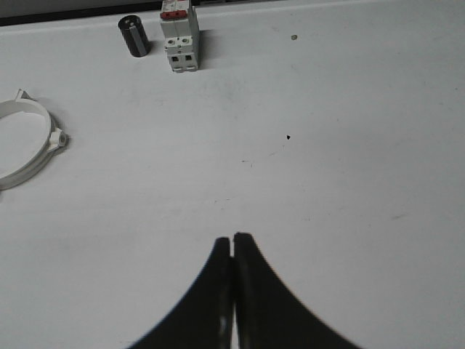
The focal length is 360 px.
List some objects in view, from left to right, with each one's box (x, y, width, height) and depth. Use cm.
- white plastic ring: [0, 89, 68, 101], 41.7 cm
- black cylinder: [118, 15, 32, 42], 46.2 cm
- gray circuit breaker: [160, 0, 39, 73], 43.1 cm

